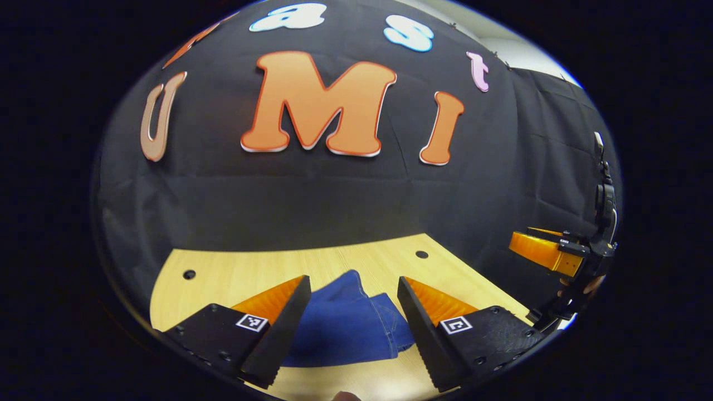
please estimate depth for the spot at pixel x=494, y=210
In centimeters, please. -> 61.9 cm, roughly.
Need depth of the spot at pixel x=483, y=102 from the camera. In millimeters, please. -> 445 mm, roughly.
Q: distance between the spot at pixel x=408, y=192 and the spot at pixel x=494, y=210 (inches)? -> Roughly 17.2 in.
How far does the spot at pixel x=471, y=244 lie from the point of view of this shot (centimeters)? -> Depth: 73.7 cm.
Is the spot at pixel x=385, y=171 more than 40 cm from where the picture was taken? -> yes
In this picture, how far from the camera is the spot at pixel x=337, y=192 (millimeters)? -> 531 mm from the camera.
